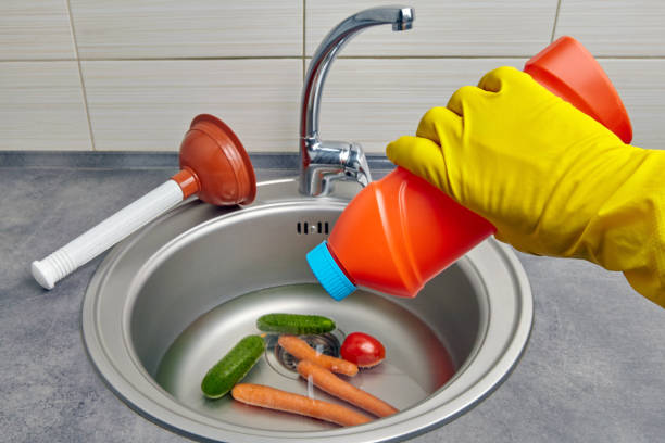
Could you tell me the width of the green cucumber near (295,324) in centimeters?
Approx. 2.4 centimetres
Estimate the distance between the camera and the drain strainer near (290,362). (in centimeters)
Approx. 91.6 centimetres
Work out how far the green cucumber near (295,324) is from the camera's viewpoint. (in centimeters)
Approx. 91.3 centimetres
Between the drain strainer near (290,362) and the orange plastic bottle near (427,215), what's the distance in centimeters?
Approx. 32.1 centimetres
